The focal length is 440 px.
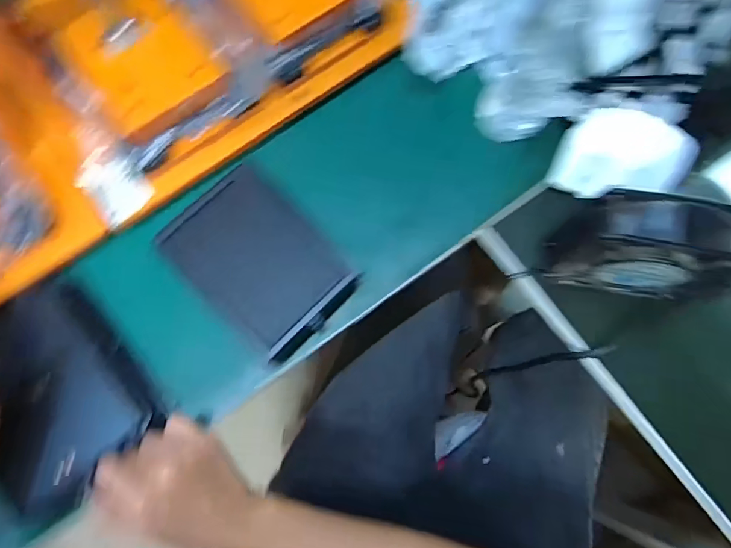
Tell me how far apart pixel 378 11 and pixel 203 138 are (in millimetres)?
217

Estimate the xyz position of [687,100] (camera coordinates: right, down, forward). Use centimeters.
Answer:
(30.3, -16.3, 41.6)

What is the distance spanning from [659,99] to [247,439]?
0.655 meters

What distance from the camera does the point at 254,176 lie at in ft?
1.430

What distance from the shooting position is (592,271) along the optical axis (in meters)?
0.365

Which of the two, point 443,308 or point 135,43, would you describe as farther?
point 443,308

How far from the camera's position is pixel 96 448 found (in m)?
0.362

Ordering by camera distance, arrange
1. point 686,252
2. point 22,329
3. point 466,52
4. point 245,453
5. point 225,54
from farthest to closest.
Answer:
1. point 245,453
2. point 466,52
3. point 225,54
4. point 22,329
5. point 686,252

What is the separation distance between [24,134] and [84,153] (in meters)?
0.100

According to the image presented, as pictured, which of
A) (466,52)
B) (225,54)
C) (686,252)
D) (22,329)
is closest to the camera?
(686,252)

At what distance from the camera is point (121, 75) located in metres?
0.395

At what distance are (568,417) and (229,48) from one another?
520 millimetres

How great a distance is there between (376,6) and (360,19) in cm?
2.0

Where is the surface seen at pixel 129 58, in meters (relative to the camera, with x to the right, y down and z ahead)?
(-0.211, -0.193, 0.397)

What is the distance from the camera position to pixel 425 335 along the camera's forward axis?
509 millimetres

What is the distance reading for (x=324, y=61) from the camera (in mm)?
448

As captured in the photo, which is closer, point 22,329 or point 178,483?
point 178,483

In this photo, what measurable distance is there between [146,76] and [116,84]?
27mm

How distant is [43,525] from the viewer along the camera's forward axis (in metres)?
0.352

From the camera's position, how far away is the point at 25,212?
0.382 metres

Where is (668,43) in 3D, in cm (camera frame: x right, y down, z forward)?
(30.2, -23.0, 44.1)

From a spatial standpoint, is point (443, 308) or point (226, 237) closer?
point (226, 237)

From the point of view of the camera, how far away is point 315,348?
0.408 m
